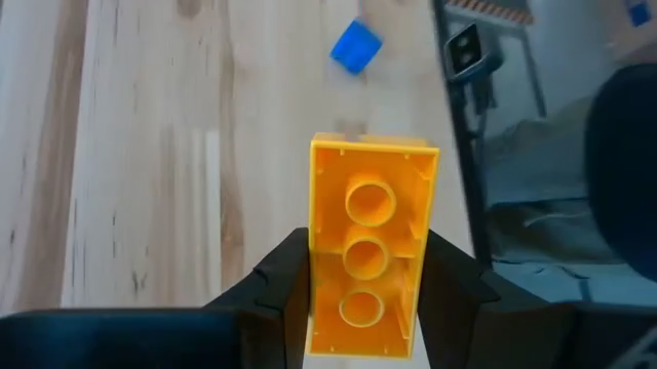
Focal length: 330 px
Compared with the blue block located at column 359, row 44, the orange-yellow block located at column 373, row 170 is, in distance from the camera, closer.
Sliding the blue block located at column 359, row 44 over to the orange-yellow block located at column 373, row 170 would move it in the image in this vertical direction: down.
